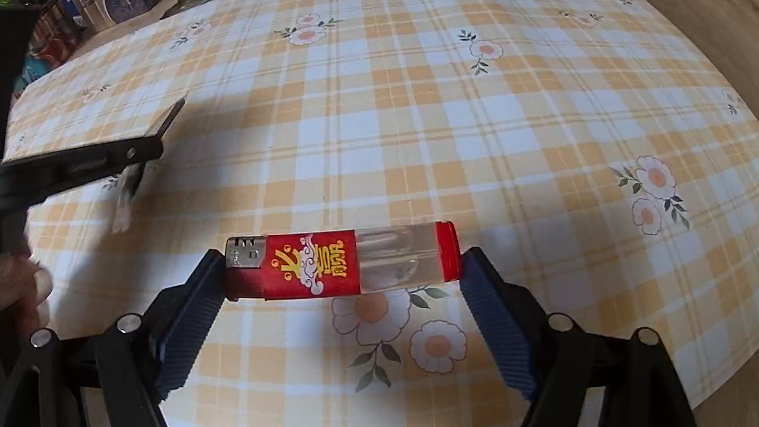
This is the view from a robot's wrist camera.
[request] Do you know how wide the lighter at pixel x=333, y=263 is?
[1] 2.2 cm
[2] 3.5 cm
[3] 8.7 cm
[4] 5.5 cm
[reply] 1
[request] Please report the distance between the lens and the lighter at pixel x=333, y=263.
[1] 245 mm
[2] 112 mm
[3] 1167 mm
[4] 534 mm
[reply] 2
